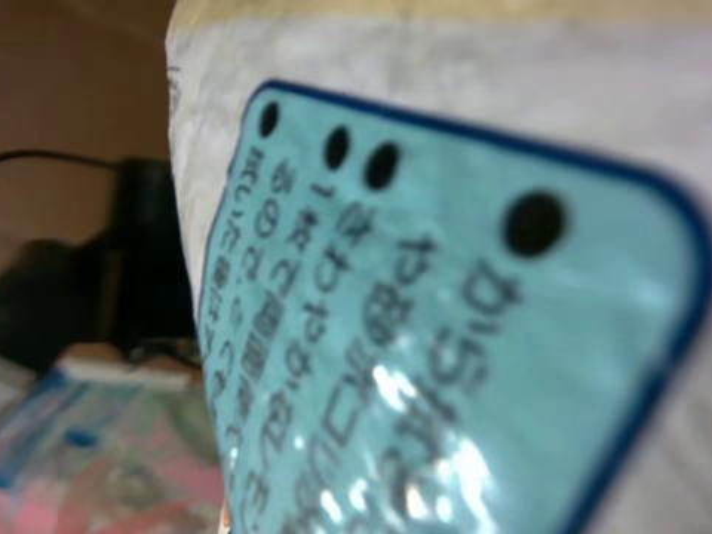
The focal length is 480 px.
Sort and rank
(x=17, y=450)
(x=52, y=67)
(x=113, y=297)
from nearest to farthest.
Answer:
1. (x=113, y=297)
2. (x=52, y=67)
3. (x=17, y=450)

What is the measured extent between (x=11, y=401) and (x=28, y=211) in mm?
620

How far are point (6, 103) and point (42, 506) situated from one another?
2.540 ft

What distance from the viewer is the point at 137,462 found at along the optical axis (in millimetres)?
1016

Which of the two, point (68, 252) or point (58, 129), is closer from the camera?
point (68, 252)

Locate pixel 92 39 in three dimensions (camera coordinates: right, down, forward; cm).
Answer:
(-43.3, -37.4, 76.6)

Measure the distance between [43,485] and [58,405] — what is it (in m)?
0.168

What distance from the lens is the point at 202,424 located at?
1.074 metres

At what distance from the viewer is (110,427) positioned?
0.979m

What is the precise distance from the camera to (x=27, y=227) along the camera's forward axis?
789 mm

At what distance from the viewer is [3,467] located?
89.4 cm

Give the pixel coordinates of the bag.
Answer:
(491, 298)

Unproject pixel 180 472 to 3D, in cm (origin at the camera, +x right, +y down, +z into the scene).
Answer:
(-39.5, 46.1, 106.2)

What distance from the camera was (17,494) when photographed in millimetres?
912

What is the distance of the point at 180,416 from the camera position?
104.9cm

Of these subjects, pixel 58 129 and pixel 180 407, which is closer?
pixel 58 129

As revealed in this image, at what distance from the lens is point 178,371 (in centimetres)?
104.0

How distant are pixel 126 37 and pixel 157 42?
5.0 centimetres
